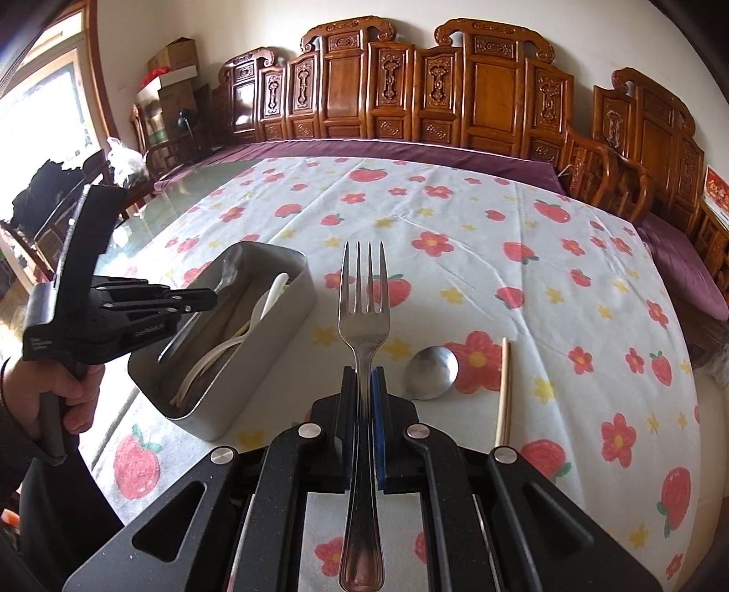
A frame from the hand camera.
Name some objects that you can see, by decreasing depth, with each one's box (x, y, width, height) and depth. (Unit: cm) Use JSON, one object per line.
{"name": "carved wooden armchair", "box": [130, 105, 80, 93], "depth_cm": 122.5}
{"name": "purple seat cushion", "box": [155, 138, 412, 57], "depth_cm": 79.1}
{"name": "silver metal spoon", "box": [404, 346, 54, 54], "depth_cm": 23.1}
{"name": "wooden chopstick", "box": [494, 337, 18, 110], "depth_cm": 20.1}
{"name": "gray plastic box", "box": [128, 242, 188, 199], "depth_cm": 19.0}

